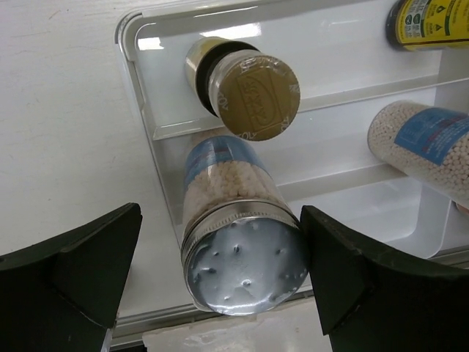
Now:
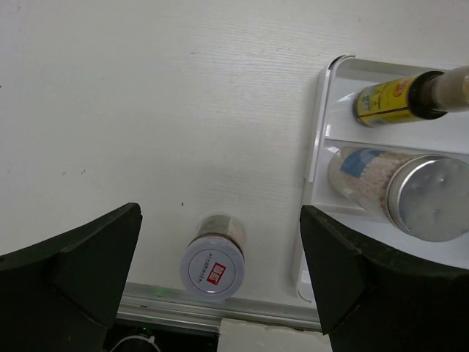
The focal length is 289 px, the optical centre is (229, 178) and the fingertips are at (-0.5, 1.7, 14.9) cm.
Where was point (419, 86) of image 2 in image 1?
[204, 74]
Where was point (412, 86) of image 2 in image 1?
[197, 73]
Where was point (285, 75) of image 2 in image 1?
[83, 53]
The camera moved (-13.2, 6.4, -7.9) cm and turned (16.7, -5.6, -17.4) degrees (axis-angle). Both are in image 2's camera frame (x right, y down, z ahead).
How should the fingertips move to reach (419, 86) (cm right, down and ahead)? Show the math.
Same point in image 1: (204, 74)
Lens distortion: small
Corrected for the turn = (204, 74) rotated by (-16.7, 5.6, 17.4) degrees = (251, 163)
Parallax in x = 251 - 419 = -168 px
Pixels from centre = 251 - 229 = 22 px
Depth = (focal length * move right - pixels from centre * move ahead) / parallax = (289 * (-13.2) - 22 * (-7.9)) / (-168) = (-3814.8 - (-173.8)) / (-168) = -3641 / (-168) = 21.7 cm
Right of the camera: about 14.5 cm
Down from the camera: about -7.1 cm
From the fingertips = (right, down, depth) - fingertips = (14.5, -7.1, 21.7) - (-0.5, 1.7, 14.9) = (15.0, -8.8, 6.8) cm
Between the fingers? no
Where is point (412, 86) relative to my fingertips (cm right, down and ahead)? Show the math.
Same point in image 1: (197, 73)
Lens distortion: small
Corrected for the turn = (197, 73) rotated by (-16.7, 5.6, 17.4) degrees = (245, 160)
Parallax in x = 245 - 412 = -167 px
Pixels from centre = 245 - 229 = 16 px
Depth = (focal length * move right - pixels from centre * move ahead) / parallax = (289 * (-13.2) - 16 * (-7.9)) / (-167) = (-3814.8 - (-126.4)) / (-167) = -3688.4 / (-167) = 22.1 cm
Right of the camera: about 14.3 cm
Down from the camera: about -7.2 cm
From the fingertips = (right, down, depth) - fingertips = (14.3, -7.2, 22.1) - (-0.5, 1.7, 14.9) = (14.8, -8.9, 7.2) cm
Between the fingers? no
